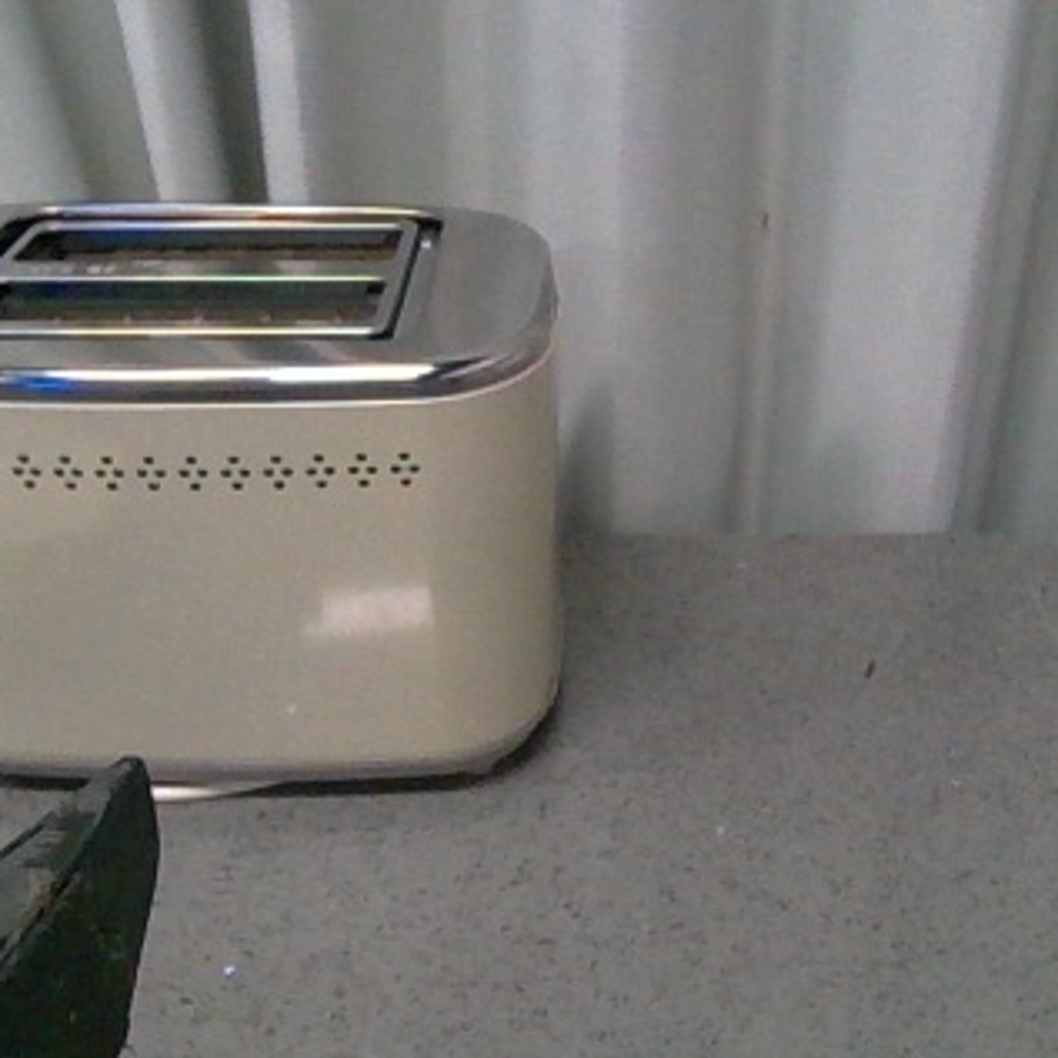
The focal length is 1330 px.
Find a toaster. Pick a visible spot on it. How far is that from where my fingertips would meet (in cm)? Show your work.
Where the fingertips would meet: at (670, 795), depth ≈ 10.0 cm
Toaster: at (198, 472), depth ≈ 42.0 cm
Ahead = object depth − fingertip depth = 42.0 − 10.0 = 32.0 cm
Right of the fingertips ≈ -12.4 cm
Down from the fingertips ≈ -3.0 cm
Straight-line distance = √(ahead² + right² + down²) = √(32.0² + (-12.4)² + (-3.0)²) = 34.4 cm
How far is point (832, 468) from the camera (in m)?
0.685
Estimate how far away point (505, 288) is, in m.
0.458
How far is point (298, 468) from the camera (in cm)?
42.0
